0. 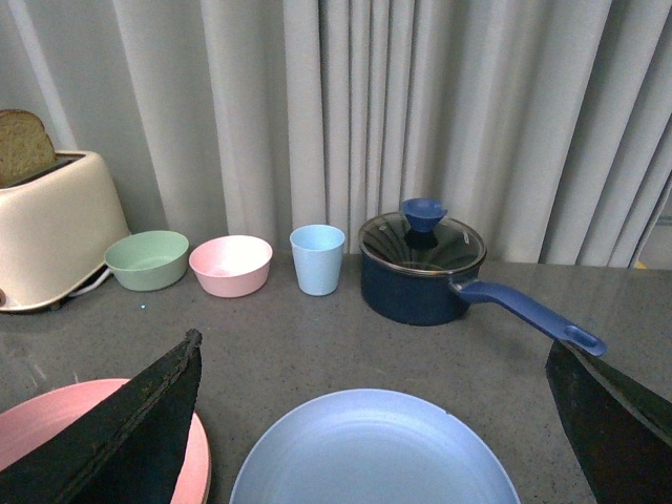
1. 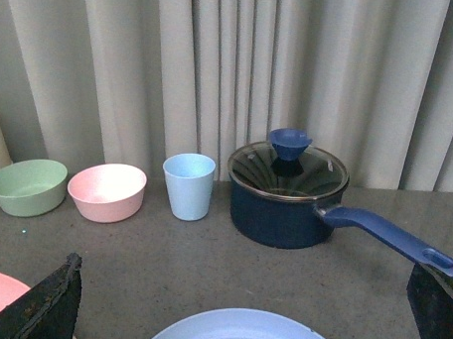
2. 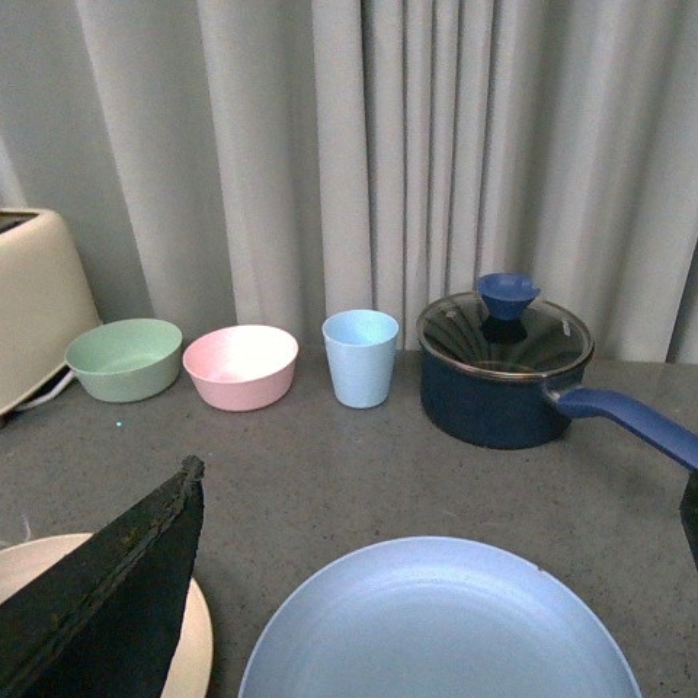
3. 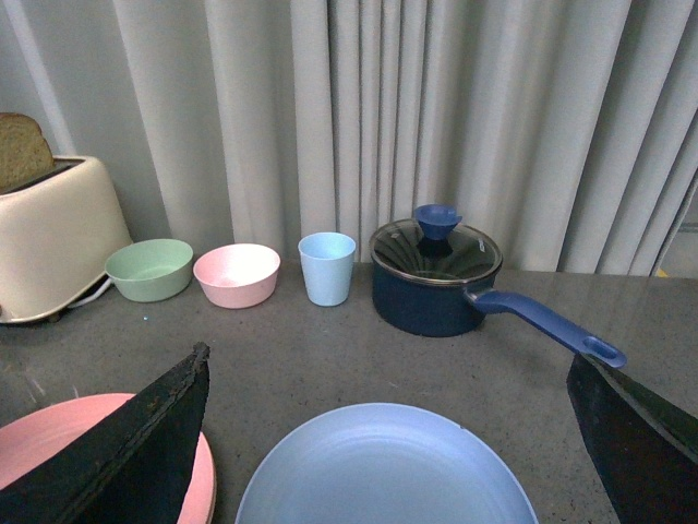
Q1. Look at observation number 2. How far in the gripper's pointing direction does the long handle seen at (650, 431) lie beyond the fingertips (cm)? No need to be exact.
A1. Approx. 26 cm

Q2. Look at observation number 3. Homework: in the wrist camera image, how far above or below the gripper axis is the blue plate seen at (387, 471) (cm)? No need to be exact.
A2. Down 27 cm

